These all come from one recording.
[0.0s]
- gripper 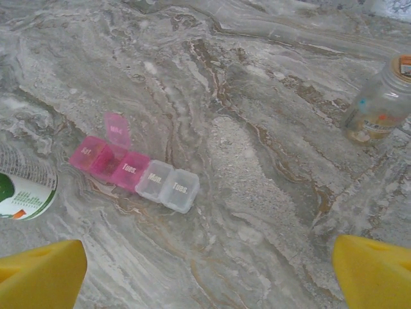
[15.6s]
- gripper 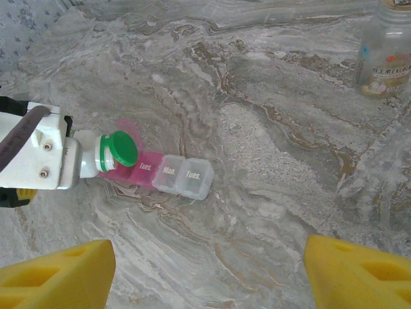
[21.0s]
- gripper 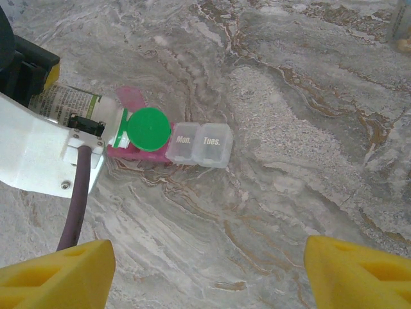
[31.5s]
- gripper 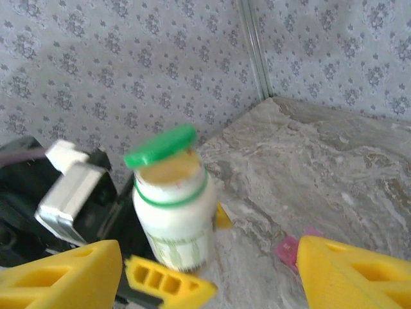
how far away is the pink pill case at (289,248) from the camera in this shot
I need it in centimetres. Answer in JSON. {"answer_cm": 40.9}
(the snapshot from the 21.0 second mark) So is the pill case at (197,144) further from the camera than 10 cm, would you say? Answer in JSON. {"answer": true}
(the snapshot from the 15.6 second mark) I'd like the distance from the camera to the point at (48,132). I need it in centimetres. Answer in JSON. {"answer_cm": 18.3}
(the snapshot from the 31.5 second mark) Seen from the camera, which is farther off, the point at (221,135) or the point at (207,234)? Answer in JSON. {"answer": "point at (221,135)"}
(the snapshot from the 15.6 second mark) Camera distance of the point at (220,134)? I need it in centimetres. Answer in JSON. {"answer_cm": 30.2}
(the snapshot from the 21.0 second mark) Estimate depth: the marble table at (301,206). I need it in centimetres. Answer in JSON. {"answer_cm": 20.0}
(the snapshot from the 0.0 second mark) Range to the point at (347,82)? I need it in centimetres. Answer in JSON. {"answer_cm": 34.0}
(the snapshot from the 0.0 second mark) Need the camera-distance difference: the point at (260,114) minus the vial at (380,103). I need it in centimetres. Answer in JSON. {"answer_cm": 8.1}
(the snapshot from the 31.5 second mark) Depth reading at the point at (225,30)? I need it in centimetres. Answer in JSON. {"answer_cm": 76.7}
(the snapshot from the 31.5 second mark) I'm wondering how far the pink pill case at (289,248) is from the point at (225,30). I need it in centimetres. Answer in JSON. {"answer_cm": 64.7}
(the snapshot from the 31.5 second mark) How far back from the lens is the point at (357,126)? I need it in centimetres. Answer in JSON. {"answer_cm": 61.2}
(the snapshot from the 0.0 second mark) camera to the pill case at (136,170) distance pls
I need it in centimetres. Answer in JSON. {"answer_cm": 26.2}
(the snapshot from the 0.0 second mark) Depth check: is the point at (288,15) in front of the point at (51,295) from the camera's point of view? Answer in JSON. {"answer": false}
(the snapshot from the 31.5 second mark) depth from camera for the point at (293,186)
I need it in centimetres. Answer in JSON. {"answer_cm": 53.4}
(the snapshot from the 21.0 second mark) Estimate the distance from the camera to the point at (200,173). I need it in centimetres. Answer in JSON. {"answer_cm": 24.3}
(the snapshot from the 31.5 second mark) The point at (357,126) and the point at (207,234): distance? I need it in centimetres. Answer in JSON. {"answer_cm": 60.0}
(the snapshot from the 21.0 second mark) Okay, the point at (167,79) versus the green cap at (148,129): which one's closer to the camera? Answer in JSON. {"answer": "green cap at (148,129)"}
